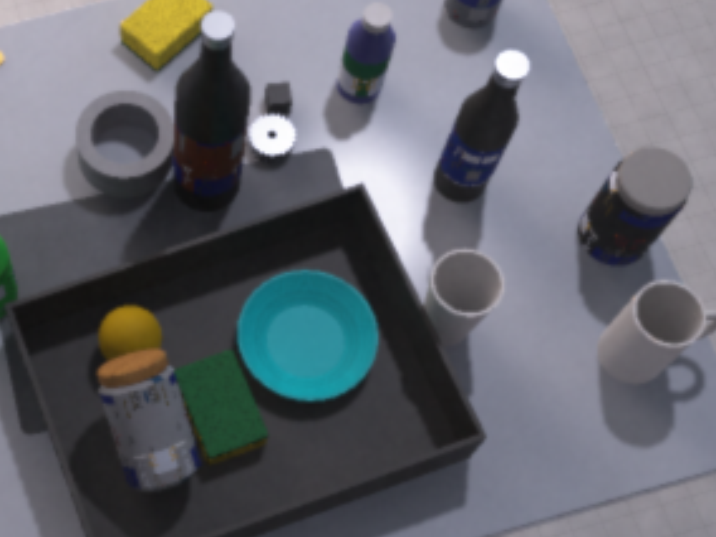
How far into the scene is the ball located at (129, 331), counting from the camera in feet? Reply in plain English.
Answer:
It's 4.3ft away.
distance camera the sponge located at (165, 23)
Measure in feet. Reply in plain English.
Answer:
4.9ft.
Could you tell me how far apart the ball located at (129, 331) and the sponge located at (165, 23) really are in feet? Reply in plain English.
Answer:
approx 1.3ft
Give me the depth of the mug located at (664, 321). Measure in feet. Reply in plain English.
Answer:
The camera is 4.7ft from the mug located at (664, 321).
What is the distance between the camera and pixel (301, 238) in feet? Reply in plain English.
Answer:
Pixel (301, 238) sits about 4.7ft away.
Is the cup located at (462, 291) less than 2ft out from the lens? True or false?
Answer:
false
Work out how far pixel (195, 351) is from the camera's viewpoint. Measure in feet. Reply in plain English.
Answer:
Around 4.5ft.
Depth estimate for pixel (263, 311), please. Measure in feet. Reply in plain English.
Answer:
Looks like 4.5ft.
